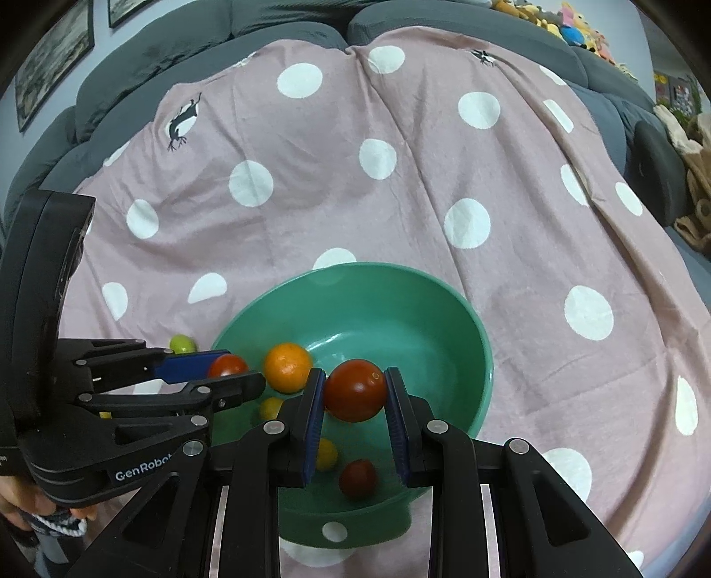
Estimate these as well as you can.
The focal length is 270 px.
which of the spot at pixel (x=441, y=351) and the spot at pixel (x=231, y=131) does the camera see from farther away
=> The spot at pixel (x=231, y=131).
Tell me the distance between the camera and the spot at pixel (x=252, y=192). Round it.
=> Approx. 36 cm.
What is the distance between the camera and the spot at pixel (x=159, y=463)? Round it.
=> Approx. 6 cm.
